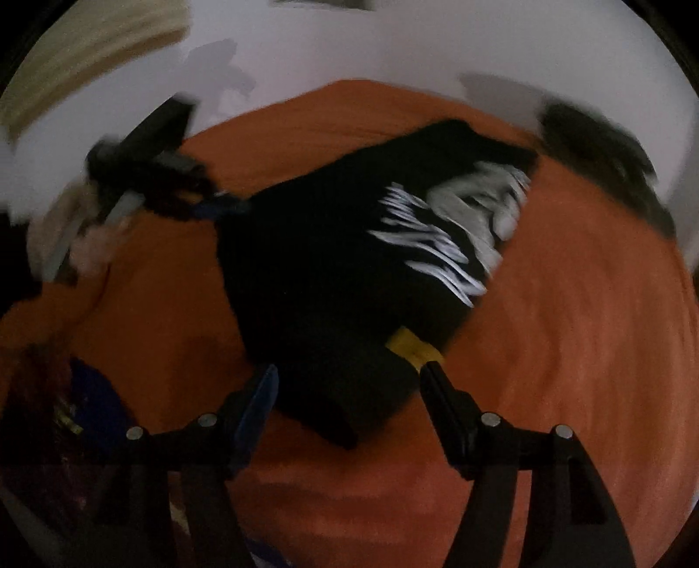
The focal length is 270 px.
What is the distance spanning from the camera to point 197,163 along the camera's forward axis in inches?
7.59

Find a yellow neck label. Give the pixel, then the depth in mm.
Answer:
(413, 347), 187 mm

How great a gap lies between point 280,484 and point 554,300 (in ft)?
1.05

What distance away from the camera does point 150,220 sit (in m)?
0.32

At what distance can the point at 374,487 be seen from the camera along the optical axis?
14.9 cm

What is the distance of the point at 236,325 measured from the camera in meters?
0.22

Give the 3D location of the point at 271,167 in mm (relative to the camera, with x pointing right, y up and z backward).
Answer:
(-124, 199, -382)

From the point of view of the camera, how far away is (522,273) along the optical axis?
26.3 centimetres

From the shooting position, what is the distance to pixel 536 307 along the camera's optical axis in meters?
0.23

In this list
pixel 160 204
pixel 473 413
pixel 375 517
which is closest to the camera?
pixel 473 413

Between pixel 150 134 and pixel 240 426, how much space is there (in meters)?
0.25

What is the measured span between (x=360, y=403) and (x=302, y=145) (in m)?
0.44

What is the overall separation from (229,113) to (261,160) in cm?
41.4

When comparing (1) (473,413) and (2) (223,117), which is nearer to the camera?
(1) (473,413)

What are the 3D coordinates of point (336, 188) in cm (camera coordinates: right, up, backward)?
(-1.5, 11.5, -27.8)

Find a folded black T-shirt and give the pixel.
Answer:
[350, 262]

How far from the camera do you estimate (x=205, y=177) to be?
0.690 feet

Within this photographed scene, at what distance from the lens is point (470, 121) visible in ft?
1.88

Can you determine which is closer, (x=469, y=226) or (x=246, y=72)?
(x=469, y=226)

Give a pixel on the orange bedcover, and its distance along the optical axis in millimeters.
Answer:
(568, 327), 218 millimeters
